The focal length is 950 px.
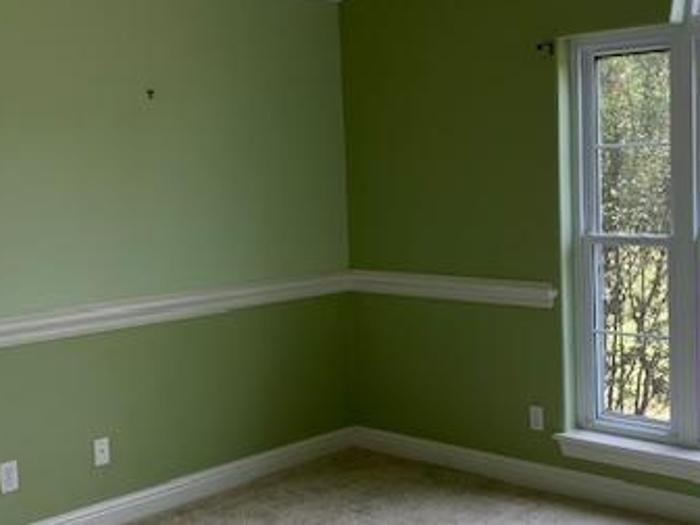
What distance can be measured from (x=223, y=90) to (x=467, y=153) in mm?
1120

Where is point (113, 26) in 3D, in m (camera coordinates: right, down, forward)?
(-0.94, -0.95, 3.92)

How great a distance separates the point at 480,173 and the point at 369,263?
0.84 metres

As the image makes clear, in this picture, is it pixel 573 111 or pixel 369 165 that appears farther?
pixel 369 165

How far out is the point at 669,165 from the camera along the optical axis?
364cm

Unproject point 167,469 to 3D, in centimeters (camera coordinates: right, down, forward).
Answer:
(-77, 88, 421)

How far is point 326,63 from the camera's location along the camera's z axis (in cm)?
469

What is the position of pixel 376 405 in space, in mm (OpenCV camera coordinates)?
(136, 714, 4837)

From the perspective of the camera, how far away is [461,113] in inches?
167

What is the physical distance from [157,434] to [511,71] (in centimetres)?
215

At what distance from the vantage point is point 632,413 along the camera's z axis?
12.9ft

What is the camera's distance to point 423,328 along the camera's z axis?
4.55 metres

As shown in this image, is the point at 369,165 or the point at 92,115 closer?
the point at 92,115

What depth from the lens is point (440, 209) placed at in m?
4.39

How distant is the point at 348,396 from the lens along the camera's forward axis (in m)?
4.92

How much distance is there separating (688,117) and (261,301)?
2.09 metres

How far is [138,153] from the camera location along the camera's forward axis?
4.04 metres

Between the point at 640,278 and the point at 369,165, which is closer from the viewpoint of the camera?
the point at 640,278

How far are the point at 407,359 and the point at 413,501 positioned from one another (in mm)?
789

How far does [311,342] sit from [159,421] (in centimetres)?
87

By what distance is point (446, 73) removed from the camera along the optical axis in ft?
14.0
